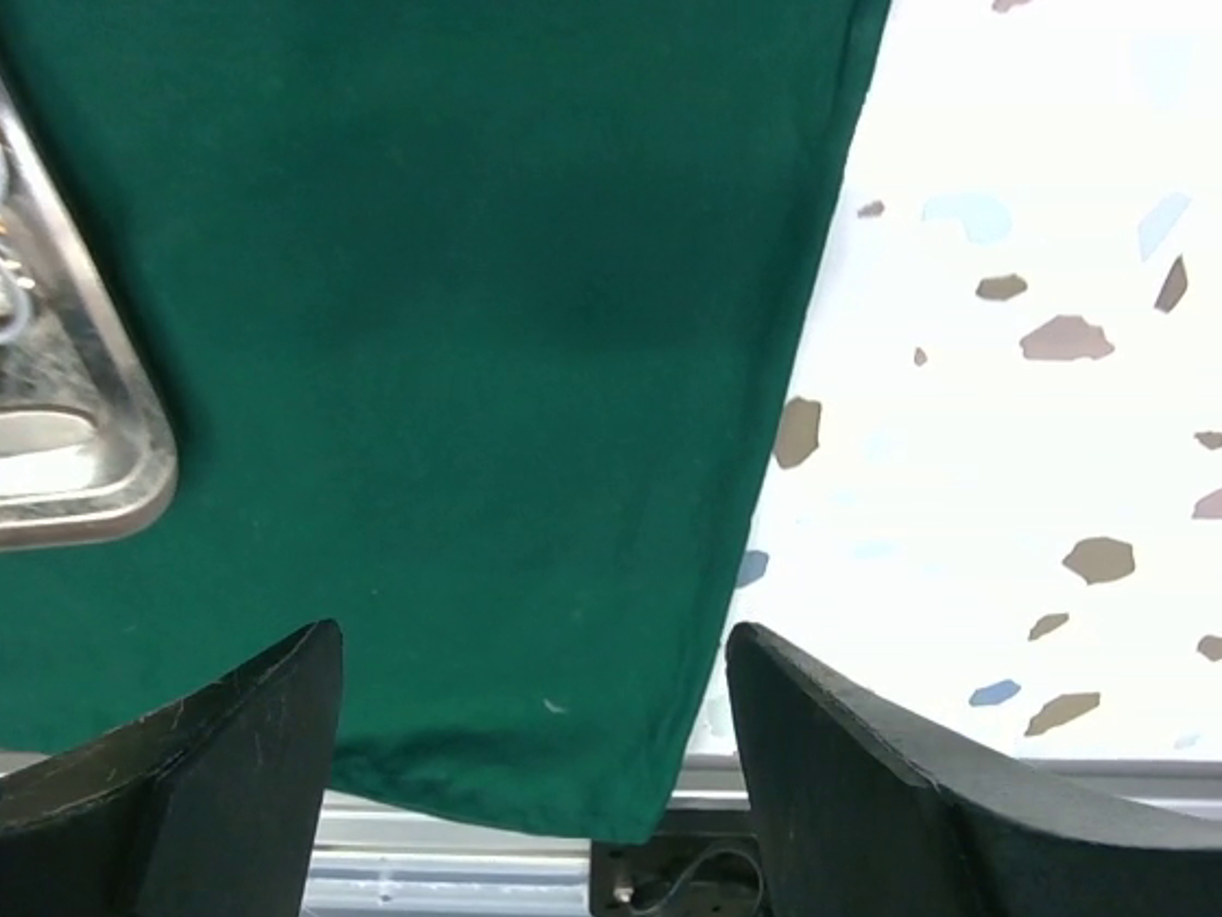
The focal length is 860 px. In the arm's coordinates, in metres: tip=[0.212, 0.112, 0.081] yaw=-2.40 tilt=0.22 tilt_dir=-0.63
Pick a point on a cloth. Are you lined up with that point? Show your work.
Cloth: at (459, 267)
Going straight down, the gripper lands at: (549, 429)
Gap right in the picture ≈ -0.020 m
Gap up in the picture ≈ 0.040 m
Picture right, in the arm's axes = (cos(yaw), sin(yaw)) = (cos(-2.40), sin(-2.40)) = (-0.737, -0.675)
Picture up, in the arm's axes = (-sin(yaw), cos(yaw)) = (0.675, -0.737)
Move = gap right · picture right + gap up · picture up = -0.020 · (-0.737, -0.675) + 0.040 · (0.675, -0.737) = (0.042, -0.016) m
New position = tip + move = (0.212, 0.112) + (0.042, -0.016) = (0.254, 0.096) m
Distance to move = √(0.042² + (-0.016)²) = 0.045 m
Lined up (within 0.02 m)? 0.045 ≥ 0.02, so no
